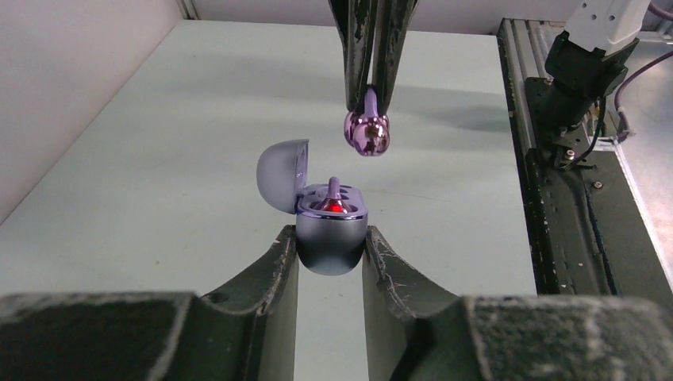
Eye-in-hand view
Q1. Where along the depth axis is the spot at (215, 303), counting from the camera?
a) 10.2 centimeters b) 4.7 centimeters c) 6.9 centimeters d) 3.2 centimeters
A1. c)

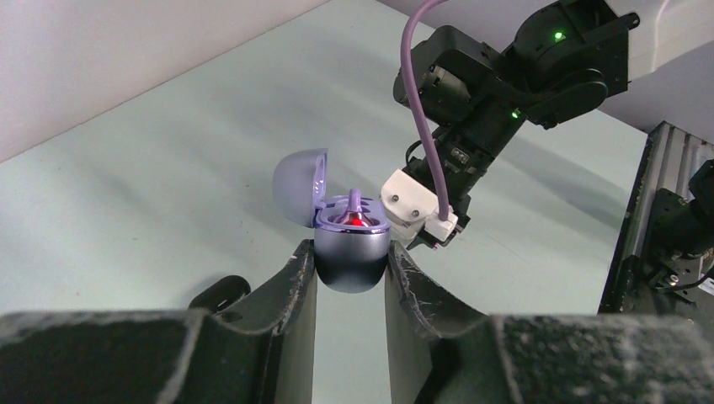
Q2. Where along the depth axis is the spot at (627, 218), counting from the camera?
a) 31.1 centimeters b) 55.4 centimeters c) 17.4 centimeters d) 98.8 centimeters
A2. b)

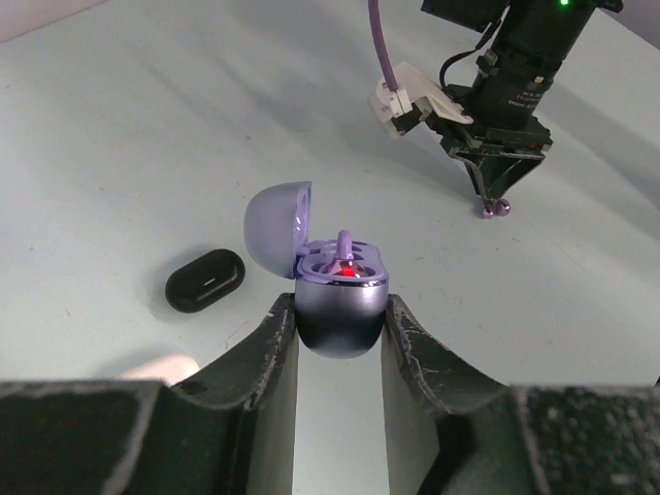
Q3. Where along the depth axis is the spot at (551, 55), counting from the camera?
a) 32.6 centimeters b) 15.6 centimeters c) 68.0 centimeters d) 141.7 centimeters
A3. a)

